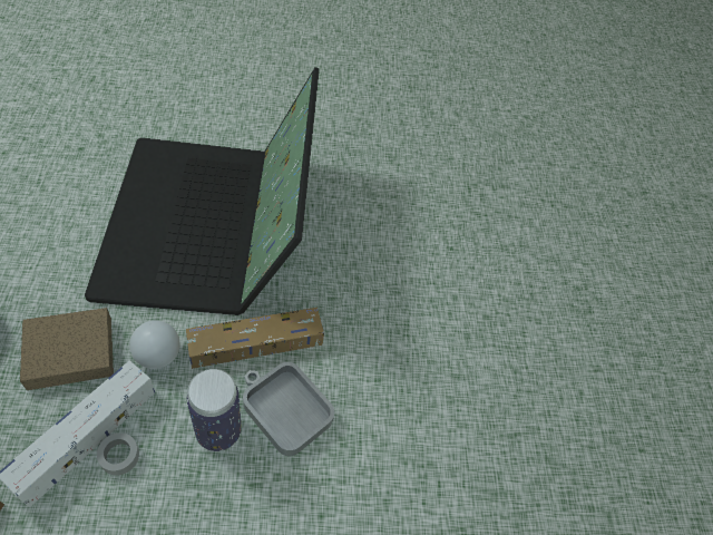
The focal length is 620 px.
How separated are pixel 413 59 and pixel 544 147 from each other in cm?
34.9

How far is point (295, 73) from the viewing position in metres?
1.279

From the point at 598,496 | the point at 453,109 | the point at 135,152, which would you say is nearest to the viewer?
the point at 598,496

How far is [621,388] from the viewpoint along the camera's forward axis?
0.947 meters

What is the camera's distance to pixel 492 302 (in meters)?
1.009

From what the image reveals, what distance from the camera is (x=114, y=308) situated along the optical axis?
0.919 meters

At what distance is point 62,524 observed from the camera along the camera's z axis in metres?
0.745

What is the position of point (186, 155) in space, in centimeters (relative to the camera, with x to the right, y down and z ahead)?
(-30.1, -19.8, 109.5)

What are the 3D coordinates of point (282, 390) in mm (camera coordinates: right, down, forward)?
(-105, 174, 874)

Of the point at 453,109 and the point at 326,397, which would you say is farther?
the point at 453,109

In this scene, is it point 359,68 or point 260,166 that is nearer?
point 260,166

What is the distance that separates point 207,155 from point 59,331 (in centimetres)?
40.7

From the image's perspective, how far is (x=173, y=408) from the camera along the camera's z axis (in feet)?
2.766

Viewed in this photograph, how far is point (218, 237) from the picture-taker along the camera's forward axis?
1.001 meters

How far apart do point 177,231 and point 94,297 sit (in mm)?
165

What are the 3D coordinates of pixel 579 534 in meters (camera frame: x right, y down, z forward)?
(0.294, 0.351, 0.814)

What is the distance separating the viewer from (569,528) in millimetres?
816

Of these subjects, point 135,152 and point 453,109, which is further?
point 453,109

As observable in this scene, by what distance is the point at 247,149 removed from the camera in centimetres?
112.1

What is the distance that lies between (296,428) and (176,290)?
0.281 m

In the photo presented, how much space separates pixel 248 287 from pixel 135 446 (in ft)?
0.872

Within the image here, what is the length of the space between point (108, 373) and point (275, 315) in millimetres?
241

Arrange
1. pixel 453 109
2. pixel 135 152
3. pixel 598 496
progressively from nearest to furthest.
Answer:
pixel 598 496 → pixel 135 152 → pixel 453 109
